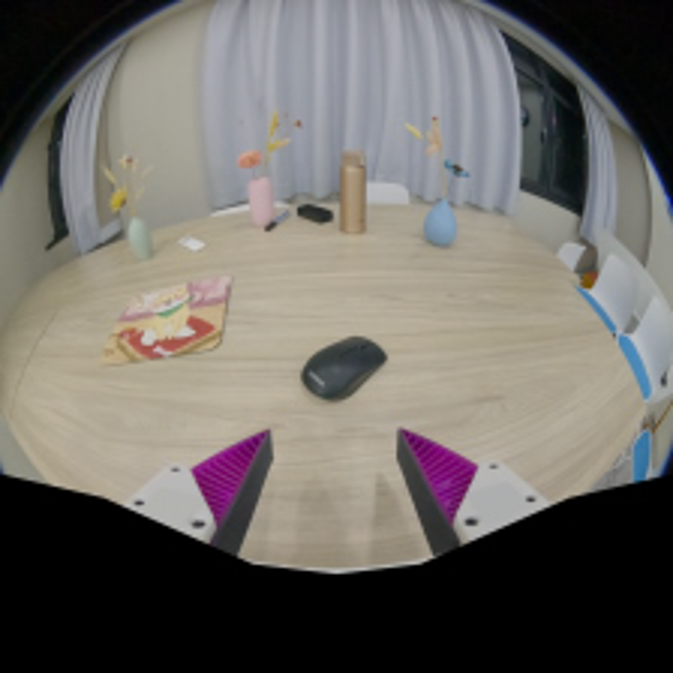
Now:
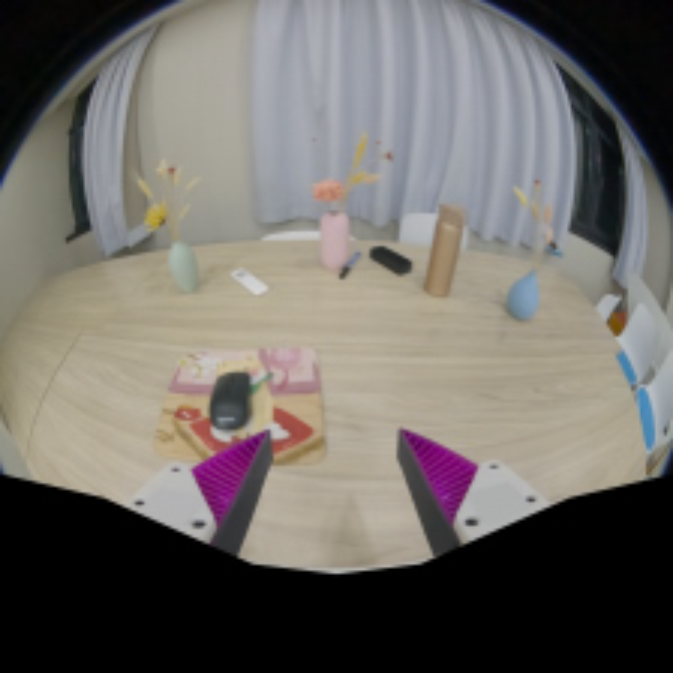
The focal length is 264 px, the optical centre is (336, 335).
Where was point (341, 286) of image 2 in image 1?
[265, 236]
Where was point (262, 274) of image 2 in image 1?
[203, 237]
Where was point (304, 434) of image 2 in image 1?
[207, 330]
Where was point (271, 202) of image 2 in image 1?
[222, 188]
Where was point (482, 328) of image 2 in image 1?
[393, 252]
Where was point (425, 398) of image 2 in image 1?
[319, 299]
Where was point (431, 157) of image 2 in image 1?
[366, 130]
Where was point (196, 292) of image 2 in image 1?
[150, 259]
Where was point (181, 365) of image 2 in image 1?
[130, 304]
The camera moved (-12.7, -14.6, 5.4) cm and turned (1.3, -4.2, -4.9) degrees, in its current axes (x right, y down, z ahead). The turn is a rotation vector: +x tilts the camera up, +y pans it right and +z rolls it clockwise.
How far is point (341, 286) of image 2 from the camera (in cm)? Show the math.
Match in image 1: (265, 236)
Lens distortion: too large to triangulate
Depth ≈ 60.0 cm
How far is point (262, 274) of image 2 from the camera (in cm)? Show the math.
Match in image 1: (203, 237)
Lens distortion: too large to triangulate
Depth ≈ 64.0 cm
